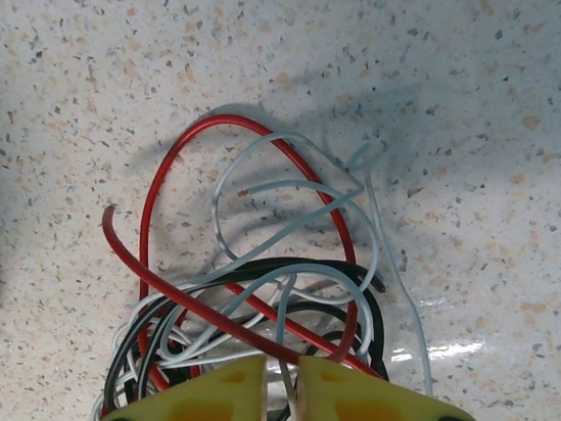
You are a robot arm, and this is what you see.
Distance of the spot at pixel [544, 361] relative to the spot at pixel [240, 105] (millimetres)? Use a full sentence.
The vector from the spot at pixel [240, 105] to the spot at pixel [544, 361] has a length of 136 millimeters.
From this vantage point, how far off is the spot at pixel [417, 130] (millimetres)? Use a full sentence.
From the viewpoint of this photo, the spot at pixel [417, 130] is 127 millimeters away.
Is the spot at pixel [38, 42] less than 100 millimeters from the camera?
No.
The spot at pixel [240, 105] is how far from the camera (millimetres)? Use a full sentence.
The photo places the spot at pixel [240, 105] at a depth of 137 millimeters.
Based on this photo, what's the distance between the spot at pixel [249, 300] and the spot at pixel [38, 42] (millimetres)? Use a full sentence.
The real-world distance between the spot at pixel [249, 300] and the spot at pixel [38, 42] is approximately 122 millimeters.
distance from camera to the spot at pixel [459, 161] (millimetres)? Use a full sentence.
From where the picture was taken, the spot at pixel [459, 161] is about 127 millimeters away.
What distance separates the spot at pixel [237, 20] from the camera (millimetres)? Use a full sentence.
By my estimate, the spot at pixel [237, 20] is 131 millimeters from the camera.
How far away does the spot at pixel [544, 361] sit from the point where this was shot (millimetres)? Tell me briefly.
The depth of the spot at pixel [544, 361] is 135 millimeters.
